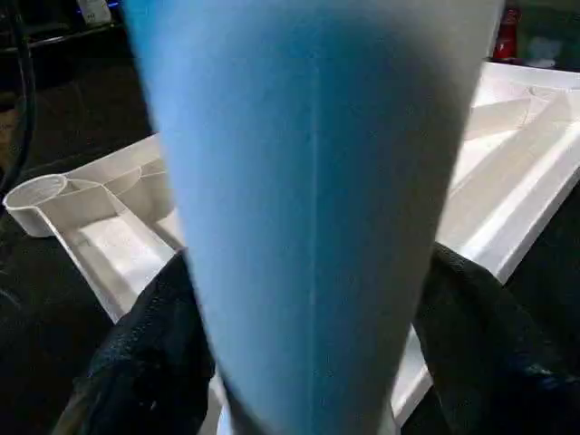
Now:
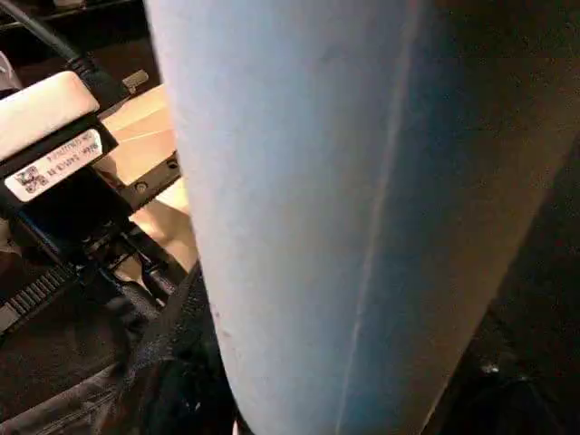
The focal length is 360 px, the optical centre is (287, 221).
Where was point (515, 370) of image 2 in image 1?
on the gripper
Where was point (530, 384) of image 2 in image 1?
on the gripper
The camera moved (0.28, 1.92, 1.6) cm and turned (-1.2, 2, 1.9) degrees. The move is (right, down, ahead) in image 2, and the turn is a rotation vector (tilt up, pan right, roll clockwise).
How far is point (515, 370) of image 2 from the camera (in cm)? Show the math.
In image 1: it moves with the camera, so can't triangulate
Depth by eye ≈ 6.8 cm
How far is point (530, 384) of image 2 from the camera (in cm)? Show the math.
In image 1: it moves with the camera, so can't triangulate
Depth by eye ≈ 6.5 cm
